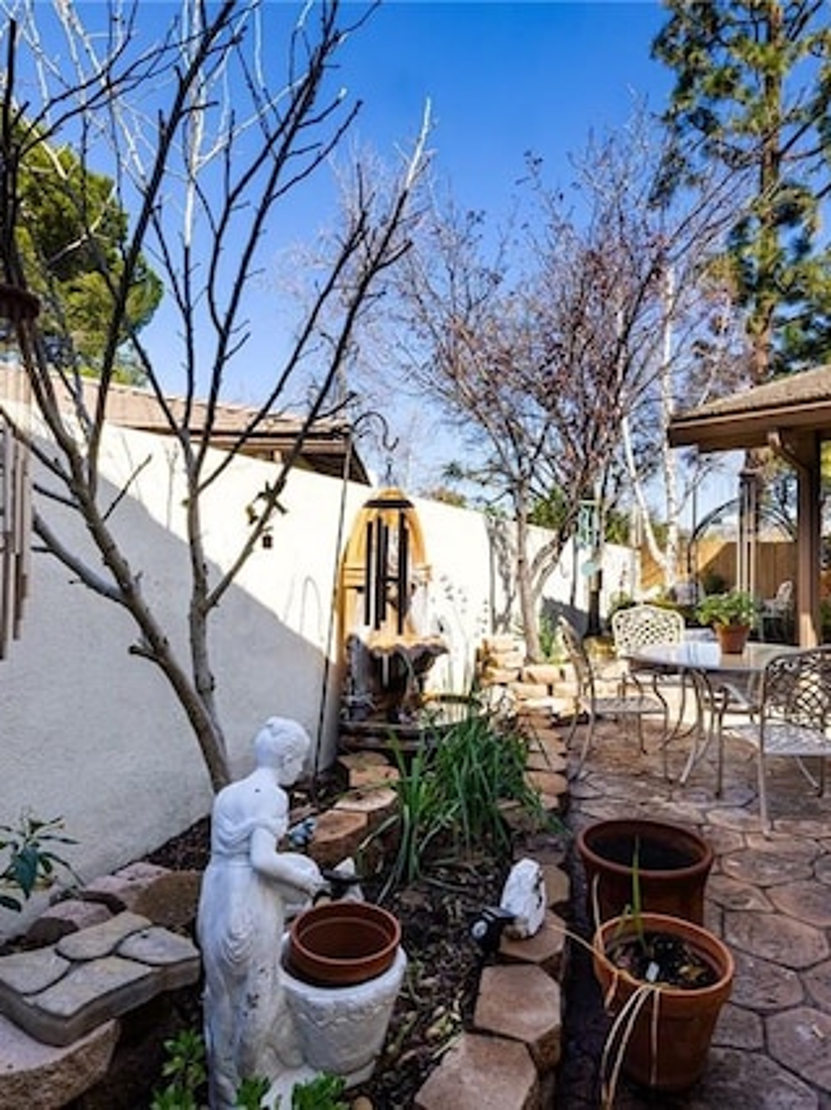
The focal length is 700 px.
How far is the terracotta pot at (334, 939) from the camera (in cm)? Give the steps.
Endpoints: (284, 945), (401, 945)
Physical span: about 30.9 cm
Apparent span = 401 - 284 = 117 px
Depth = focal length * physical span / apparent span = 700 * 30.9 / 117 = 184.9 cm
